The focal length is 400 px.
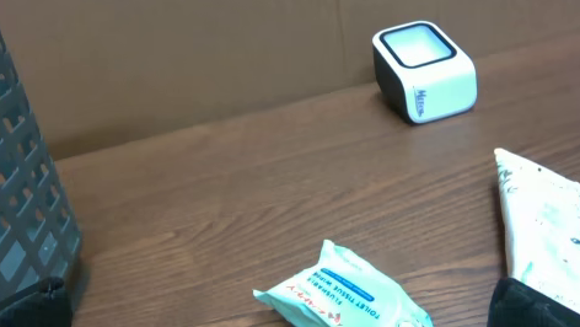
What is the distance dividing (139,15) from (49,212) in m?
0.350

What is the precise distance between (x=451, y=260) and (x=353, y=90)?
0.359 m

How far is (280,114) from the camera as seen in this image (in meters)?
0.589

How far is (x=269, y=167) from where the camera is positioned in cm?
46.8

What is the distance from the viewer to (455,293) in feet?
0.920

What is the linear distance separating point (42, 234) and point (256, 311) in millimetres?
165

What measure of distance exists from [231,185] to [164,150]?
164 millimetres

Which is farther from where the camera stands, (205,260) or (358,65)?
(358,65)

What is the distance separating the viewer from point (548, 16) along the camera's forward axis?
0.618 m

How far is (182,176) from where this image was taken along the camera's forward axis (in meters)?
0.491

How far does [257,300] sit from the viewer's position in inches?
12.06

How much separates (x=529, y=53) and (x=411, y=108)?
10.56 inches

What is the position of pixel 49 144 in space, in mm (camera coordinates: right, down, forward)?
(-387, -31, 623)

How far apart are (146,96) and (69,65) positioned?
0.382ft

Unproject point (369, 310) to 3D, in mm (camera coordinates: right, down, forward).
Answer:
(48, 88, 243)

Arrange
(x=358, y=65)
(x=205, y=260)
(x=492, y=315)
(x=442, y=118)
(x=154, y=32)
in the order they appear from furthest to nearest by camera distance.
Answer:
(x=358, y=65) > (x=154, y=32) > (x=442, y=118) > (x=205, y=260) > (x=492, y=315)

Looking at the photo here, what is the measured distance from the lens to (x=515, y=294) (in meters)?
0.083

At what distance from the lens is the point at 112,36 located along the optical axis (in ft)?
1.818

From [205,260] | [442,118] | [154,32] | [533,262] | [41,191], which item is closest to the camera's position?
[533,262]

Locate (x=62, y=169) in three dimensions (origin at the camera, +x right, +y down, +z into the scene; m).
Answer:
(-0.341, 0.008, 0.580)

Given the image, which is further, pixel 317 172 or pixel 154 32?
pixel 154 32

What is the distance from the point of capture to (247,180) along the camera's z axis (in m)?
0.457

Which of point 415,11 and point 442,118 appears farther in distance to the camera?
point 415,11
